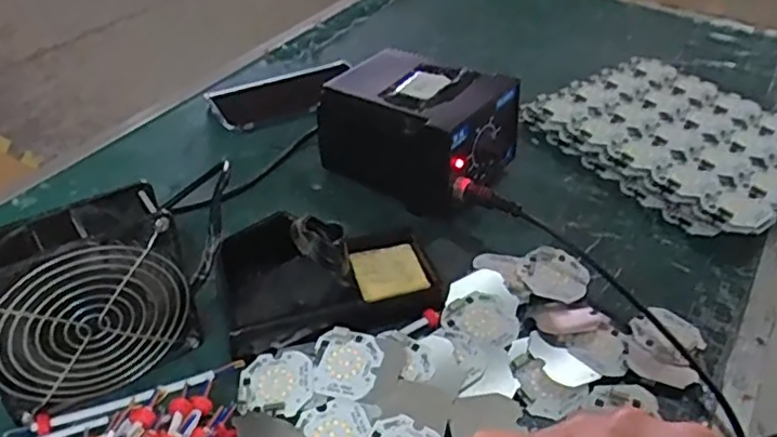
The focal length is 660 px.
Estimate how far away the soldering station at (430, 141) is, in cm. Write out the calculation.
Edges: (318, 130), (518, 130)
Real size ≈ 17.8 cm
Apparent size = 518 - 318 = 200 px
Depth = focal length * real size / apparent size = 660 * 17.8 / 200 = 58.7 cm
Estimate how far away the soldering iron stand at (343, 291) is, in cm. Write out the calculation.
Edges: (223, 302), (429, 259)
Real size ≈ 14.6 cm
Apparent size = sqrt((429 - 223)^2 + (302 - 259)^2) = 210 px
Depth = focal length * real size / apparent size = 660 * 14.6 / 210 = 45.9 cm
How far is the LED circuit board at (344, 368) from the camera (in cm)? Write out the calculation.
Edges: (347, 328), (348, 399)
Real size ≈ 4.6 cm
Apparent size = sqrt((348 - 347)^2 + (399 - 328)^2) = 71 px
Depth = focal length * real size / apparent size = 660 * 4.6 / 71 = 42.8 cm
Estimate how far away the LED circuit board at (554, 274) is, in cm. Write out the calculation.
Edges: (520, 263), (589, 282)
Real size ≈ 5.4 cm
Apparent size = sqrt((589 - 520)^2 + (282 - 263)^2) = 72 px
Depth = focal length * real size / apparent size = 660 * 5.4 / 72 = 49.5 cm
